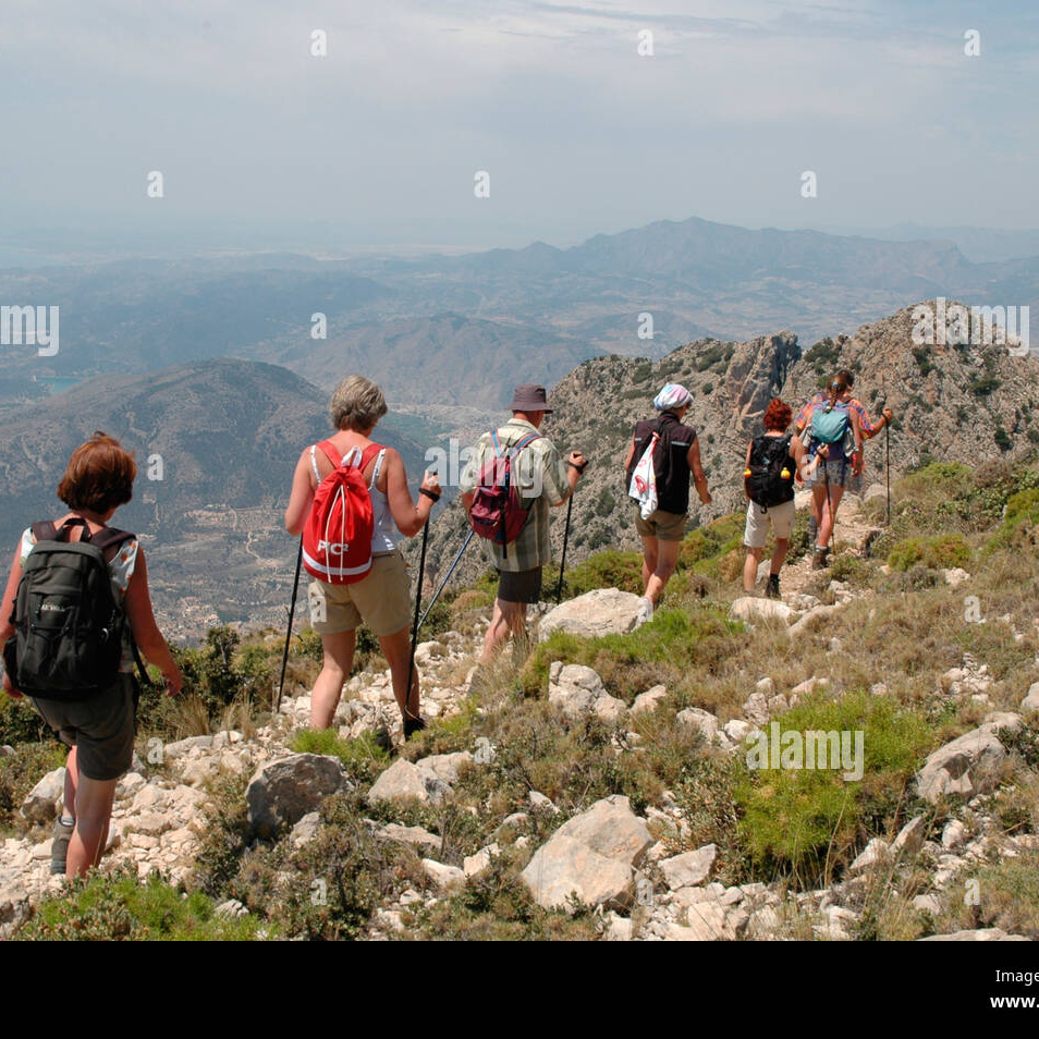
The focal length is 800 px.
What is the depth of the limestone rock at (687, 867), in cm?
387.9
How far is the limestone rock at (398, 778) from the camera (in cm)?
485.9
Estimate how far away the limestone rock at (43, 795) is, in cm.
513.7
